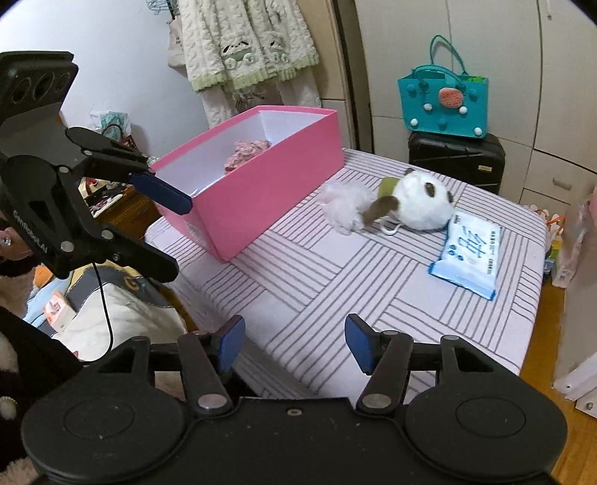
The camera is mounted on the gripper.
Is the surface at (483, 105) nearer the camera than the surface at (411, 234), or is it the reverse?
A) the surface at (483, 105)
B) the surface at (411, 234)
B

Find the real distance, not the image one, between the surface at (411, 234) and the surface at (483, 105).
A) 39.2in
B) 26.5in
B

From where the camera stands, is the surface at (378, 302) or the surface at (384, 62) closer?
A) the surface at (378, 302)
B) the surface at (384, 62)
A

